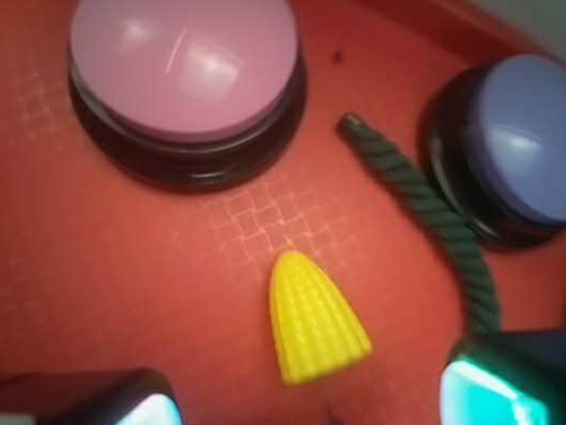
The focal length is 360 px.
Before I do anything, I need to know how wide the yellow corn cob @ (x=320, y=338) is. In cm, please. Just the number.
2.5
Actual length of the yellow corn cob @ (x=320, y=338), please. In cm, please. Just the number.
4.2
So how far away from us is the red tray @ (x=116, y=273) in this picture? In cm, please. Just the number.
12.3
